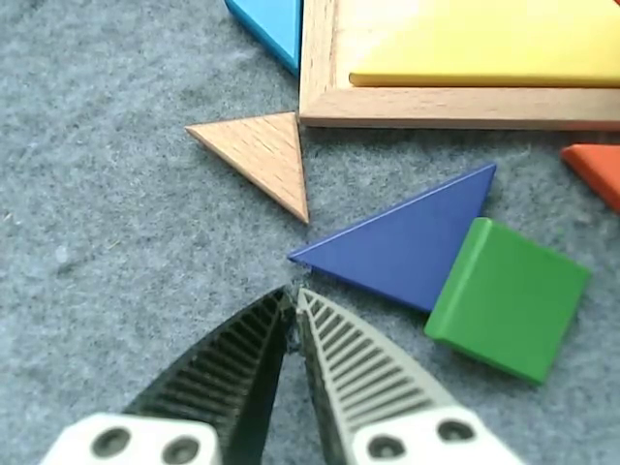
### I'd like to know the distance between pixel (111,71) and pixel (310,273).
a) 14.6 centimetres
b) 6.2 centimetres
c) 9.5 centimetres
c

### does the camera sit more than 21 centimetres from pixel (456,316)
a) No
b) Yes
a

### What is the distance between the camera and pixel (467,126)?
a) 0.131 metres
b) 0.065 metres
a

